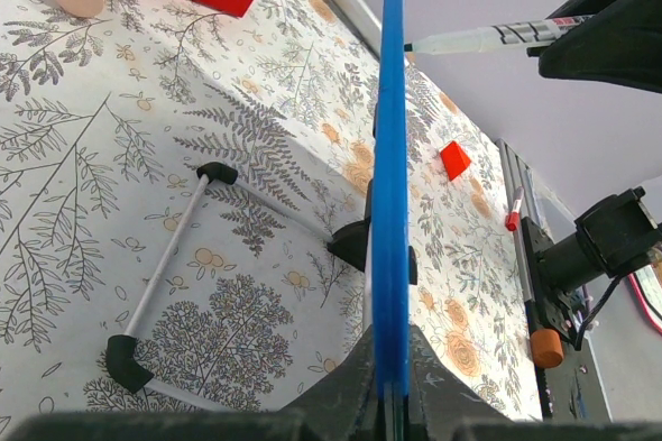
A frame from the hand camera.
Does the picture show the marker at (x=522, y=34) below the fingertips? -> no
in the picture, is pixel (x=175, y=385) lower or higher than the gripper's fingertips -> lower
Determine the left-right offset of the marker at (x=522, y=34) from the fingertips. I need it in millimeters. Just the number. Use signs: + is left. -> -54
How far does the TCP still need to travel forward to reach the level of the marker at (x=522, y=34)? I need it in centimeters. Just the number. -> 13
